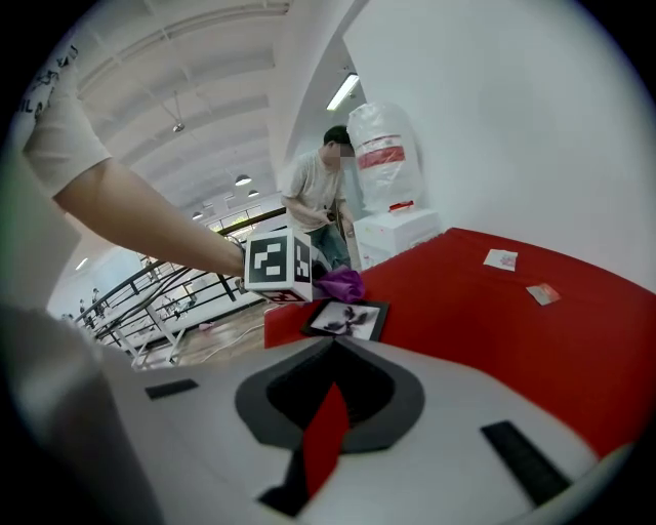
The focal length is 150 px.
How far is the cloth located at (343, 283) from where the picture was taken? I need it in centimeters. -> about 29.7 cm
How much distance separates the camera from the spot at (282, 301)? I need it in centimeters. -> about 21.3 cm
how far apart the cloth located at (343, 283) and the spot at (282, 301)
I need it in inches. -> about 5.0 in
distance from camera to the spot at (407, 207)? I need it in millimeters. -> about 583 mm
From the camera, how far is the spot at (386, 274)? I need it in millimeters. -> about 415 mm
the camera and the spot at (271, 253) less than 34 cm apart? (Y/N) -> Y
